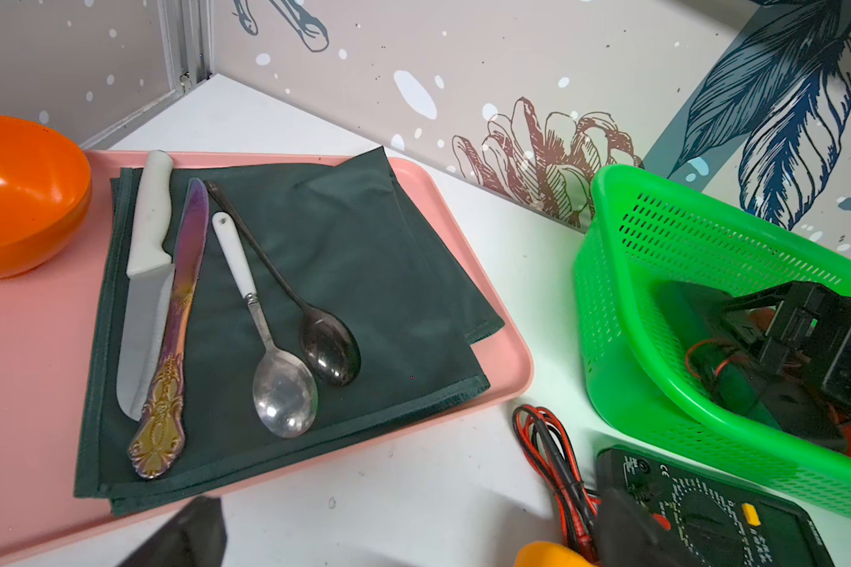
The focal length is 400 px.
To centre the dark green multimeter located at column 724, row 527 in the shot, which way should the camera pan, left or right?

Right.

Would it be wrong to say the gripper is to the right of the dark green multimeter located at column 724, row 527 in the wrist camera image?

Yes.

